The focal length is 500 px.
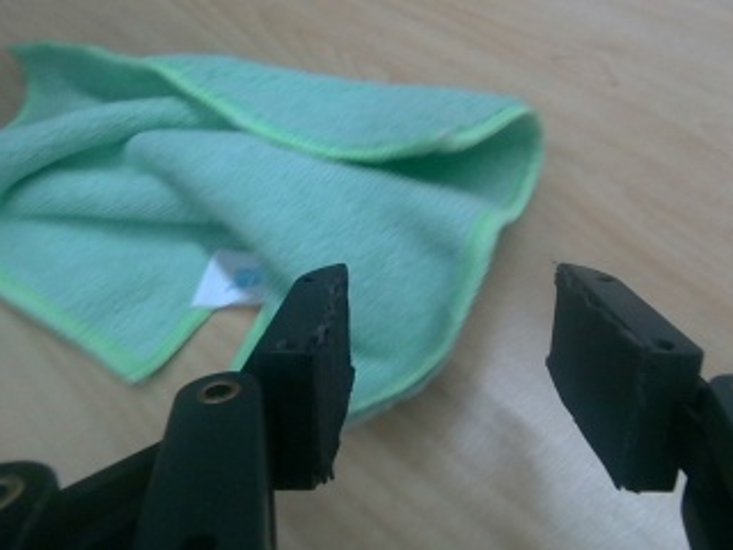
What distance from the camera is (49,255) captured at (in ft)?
0.659

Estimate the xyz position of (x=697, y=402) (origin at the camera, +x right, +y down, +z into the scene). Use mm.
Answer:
(48, 18, 67)

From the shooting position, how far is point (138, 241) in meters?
0.197

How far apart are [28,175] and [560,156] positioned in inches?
8.12

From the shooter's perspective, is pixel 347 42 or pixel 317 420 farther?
pixel 347 42

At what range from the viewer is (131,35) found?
278 millimetres

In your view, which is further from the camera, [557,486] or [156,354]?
[156,354]

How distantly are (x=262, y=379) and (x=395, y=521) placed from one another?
3.45 inches

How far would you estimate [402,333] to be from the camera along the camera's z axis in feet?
0.461

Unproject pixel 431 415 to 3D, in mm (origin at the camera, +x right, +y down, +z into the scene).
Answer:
(20, 43, 150)

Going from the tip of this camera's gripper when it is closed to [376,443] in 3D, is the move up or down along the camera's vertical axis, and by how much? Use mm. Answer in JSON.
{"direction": "down", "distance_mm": 44}

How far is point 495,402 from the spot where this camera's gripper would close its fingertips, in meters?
0.054

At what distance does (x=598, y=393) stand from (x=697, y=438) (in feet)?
0.057

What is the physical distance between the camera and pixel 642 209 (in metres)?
0.172

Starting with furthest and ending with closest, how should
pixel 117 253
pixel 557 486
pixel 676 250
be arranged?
pixel 117 253
pixel 676 250
pixel 557 486

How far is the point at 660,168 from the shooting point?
17.9 centimetres

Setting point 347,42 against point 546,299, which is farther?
point 347,42

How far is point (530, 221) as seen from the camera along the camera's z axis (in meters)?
0.178

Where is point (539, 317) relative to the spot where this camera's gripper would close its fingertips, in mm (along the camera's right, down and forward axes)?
(38, 7, 48)

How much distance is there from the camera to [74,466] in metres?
0.163

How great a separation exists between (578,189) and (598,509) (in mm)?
110

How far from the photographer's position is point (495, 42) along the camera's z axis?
228mm

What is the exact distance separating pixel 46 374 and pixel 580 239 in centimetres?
19.2

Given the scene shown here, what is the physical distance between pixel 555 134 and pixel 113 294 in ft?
0.590

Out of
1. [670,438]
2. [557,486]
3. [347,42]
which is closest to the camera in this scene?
[670,438]

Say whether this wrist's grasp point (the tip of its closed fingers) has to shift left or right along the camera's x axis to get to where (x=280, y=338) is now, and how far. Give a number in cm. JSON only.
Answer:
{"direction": "left", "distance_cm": 3.1}

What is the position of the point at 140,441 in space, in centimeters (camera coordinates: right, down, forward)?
(-7.1, 5.3, 16.3)
